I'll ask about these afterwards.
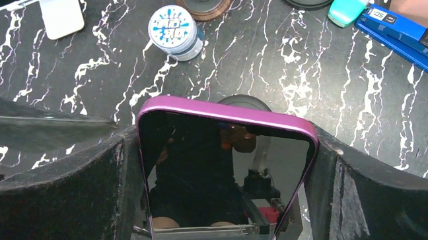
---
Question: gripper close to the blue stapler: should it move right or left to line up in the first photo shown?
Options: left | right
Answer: right

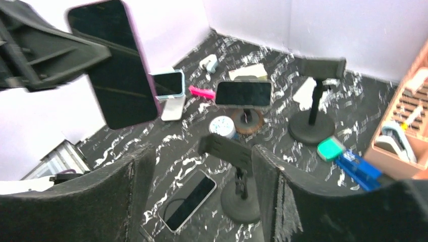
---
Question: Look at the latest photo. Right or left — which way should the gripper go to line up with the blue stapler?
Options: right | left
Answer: right

